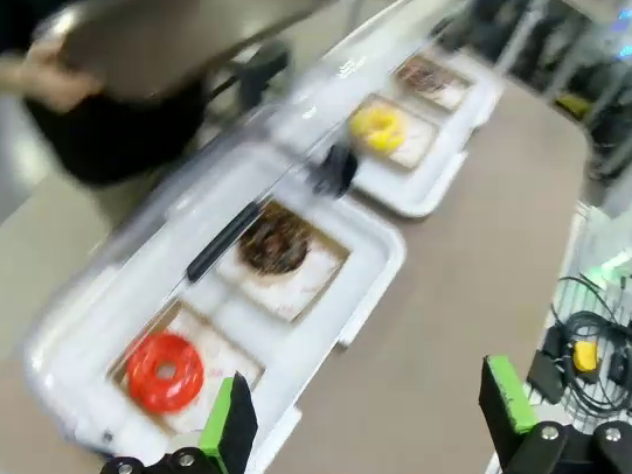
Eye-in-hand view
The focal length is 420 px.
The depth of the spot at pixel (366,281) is 55.8 cm.
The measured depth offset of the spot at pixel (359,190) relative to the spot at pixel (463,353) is 10.6 cm.
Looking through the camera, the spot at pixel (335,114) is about 47.1 cm away.
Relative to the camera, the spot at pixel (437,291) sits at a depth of 58.3 cm.
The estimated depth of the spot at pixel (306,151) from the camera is 43.0 cm.
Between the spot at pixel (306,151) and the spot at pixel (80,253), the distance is 136.7 cm.
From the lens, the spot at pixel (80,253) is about 145.3 cm away.
